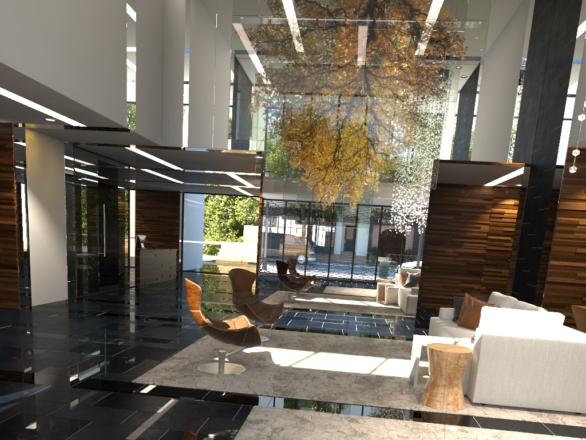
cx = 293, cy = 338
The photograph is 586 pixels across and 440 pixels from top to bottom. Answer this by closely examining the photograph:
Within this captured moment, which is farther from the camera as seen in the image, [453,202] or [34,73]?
[453,202]

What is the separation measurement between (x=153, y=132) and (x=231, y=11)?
7.59 feet

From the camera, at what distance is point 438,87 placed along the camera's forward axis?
7.02 meters

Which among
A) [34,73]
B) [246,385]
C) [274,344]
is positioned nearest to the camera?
[246,385]

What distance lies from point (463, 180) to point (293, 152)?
4.56 metres

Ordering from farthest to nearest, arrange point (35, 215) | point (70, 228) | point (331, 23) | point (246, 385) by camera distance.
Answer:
1. point (70, 228)
2. point (35, 215)
3. point (331, 23)
4. point (246, 385)

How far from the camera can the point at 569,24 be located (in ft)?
22.5

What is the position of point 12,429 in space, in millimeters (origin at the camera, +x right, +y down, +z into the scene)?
(-1858, 601, 3274)

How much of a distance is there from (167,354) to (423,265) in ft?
24.3

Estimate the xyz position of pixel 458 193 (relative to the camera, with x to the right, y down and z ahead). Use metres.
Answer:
(3.65, -3.19, 10.86)

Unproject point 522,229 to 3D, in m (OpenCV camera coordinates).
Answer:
(3.74, -1.78, 8.03)

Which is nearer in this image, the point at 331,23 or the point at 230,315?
the point at 331,23

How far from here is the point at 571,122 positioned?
6.50m

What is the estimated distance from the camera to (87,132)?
7.70m

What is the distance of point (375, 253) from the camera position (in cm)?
845

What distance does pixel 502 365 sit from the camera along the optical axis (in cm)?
429

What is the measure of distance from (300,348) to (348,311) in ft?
8.62

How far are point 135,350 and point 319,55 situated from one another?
16.3 ft

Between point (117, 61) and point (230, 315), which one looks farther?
point (230, 315)

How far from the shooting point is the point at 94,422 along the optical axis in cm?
348

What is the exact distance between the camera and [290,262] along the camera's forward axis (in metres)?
8.64

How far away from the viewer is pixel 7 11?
183 inches

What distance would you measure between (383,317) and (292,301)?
1625mm
